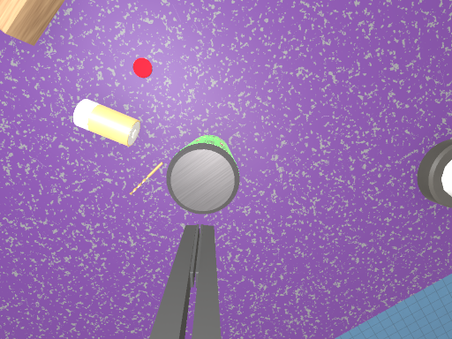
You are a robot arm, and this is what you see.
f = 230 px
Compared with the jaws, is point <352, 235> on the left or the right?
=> right
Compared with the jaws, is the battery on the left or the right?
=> left
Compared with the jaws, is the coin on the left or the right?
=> left
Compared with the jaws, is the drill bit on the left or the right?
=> left
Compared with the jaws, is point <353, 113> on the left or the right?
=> right
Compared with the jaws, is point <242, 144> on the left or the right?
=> right
